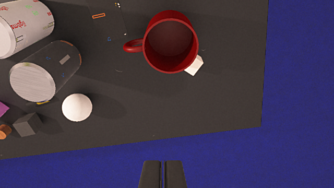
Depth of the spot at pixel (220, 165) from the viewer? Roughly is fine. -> Close to 1709 millimetres.
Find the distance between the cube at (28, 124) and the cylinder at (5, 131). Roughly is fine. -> roughly 82 millimetres
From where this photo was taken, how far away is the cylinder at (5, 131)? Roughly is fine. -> 491 millimetres from the camera.
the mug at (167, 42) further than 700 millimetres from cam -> no
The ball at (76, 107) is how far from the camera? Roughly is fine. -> 420 millimetres.
